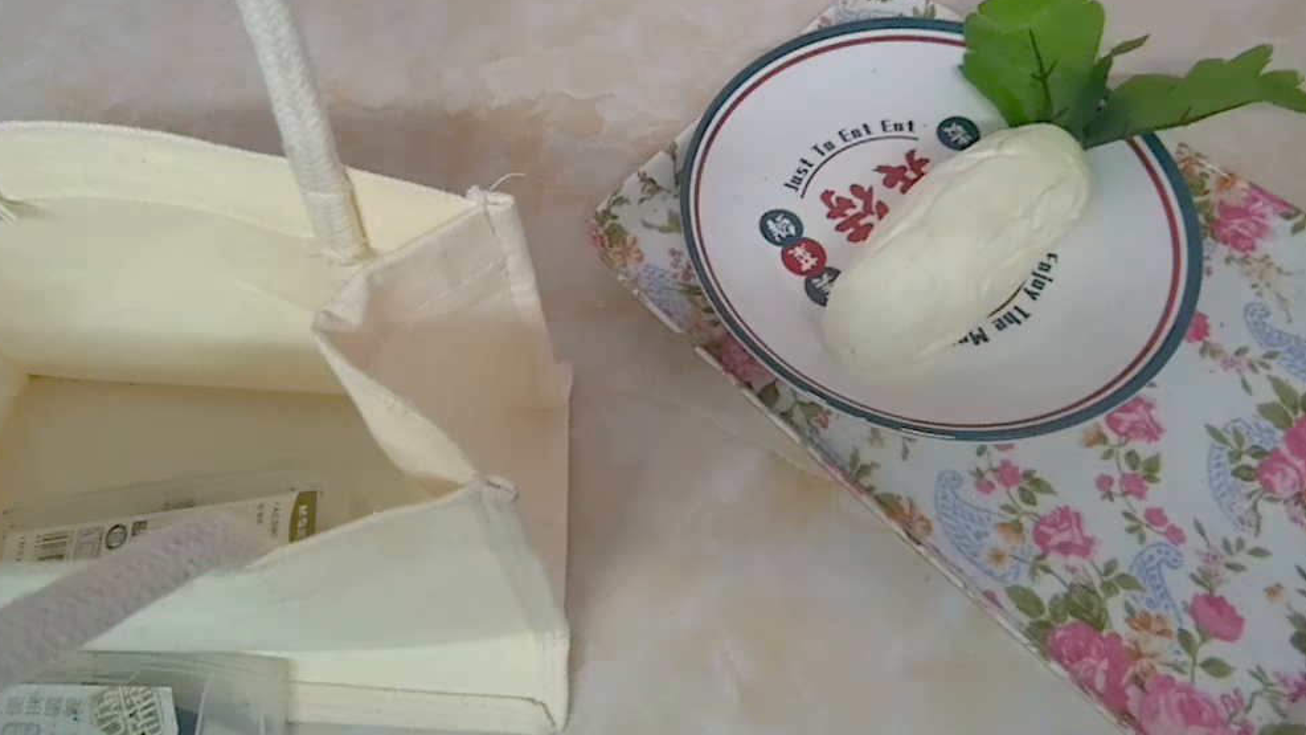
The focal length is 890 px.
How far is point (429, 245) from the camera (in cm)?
22.0
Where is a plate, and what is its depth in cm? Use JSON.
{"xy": [854, 109], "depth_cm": 40.6}
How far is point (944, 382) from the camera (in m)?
0.33
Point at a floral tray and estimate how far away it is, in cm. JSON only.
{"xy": [1207, 544], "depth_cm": 31.0}
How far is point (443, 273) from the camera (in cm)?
22.5
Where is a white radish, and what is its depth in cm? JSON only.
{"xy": [995, 208], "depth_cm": 32.5}
